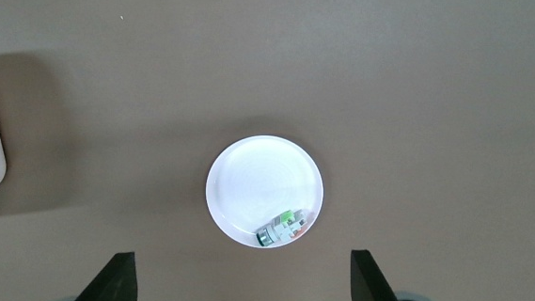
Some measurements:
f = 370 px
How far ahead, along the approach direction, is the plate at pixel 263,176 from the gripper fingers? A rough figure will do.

0.41 meters ahead.

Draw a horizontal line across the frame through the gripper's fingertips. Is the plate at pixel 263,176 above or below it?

In the frame, the plate at pixel 263,176 is above the gripper's fingertips.

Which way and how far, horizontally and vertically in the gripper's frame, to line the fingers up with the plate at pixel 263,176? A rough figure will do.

It's 0.01 meters to the right and 0.07 meters down.

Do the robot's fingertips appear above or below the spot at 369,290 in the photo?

The robot's fingertips appear above the spot at 369,290 in the photo.

